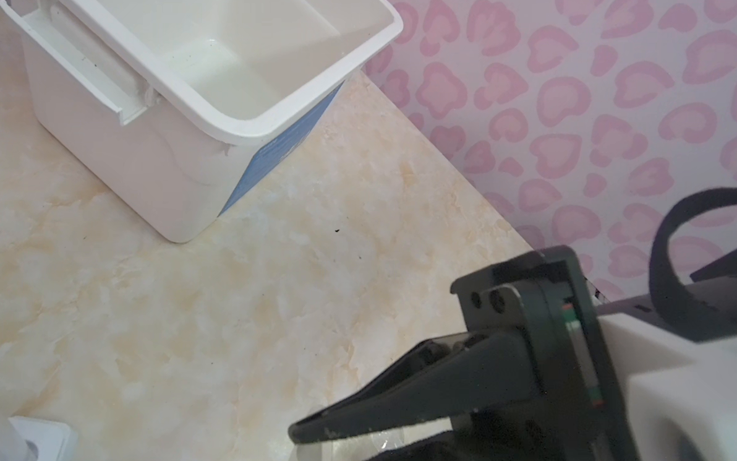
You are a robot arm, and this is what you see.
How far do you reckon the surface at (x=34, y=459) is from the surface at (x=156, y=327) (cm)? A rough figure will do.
13 cm
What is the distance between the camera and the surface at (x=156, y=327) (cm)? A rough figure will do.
32 cm
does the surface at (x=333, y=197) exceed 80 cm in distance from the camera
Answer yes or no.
no
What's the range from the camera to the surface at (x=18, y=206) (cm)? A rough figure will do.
31 cm
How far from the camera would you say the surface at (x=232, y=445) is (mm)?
312 mm
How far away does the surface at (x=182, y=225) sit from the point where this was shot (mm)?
345 mm
